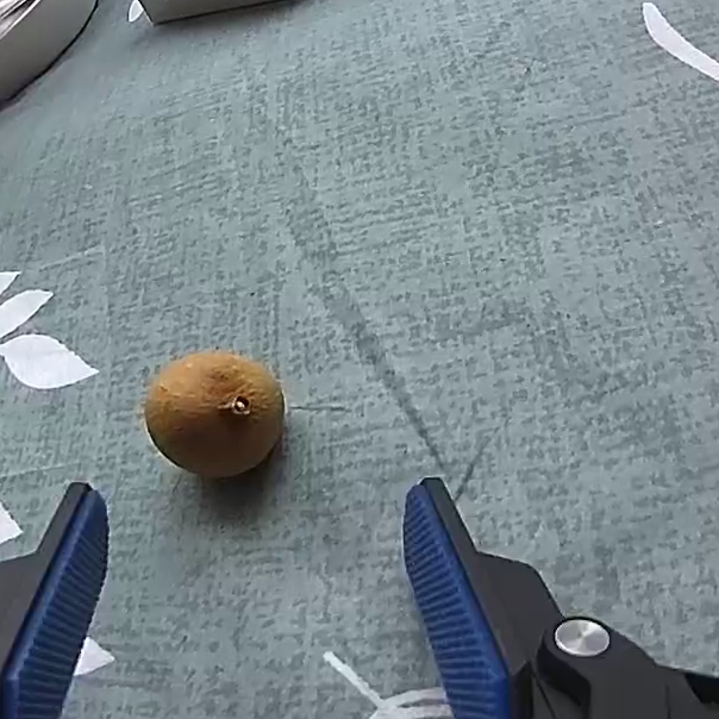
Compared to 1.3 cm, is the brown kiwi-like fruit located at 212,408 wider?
Yes
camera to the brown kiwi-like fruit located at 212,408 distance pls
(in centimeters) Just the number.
14.5
